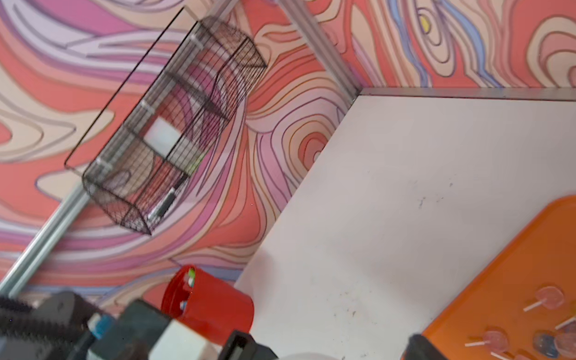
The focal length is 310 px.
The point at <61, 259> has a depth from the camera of 61.5 centimetres.
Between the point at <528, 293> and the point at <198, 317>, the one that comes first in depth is the point at <528, 293>.
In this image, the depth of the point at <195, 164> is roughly 55.4 centimetres.
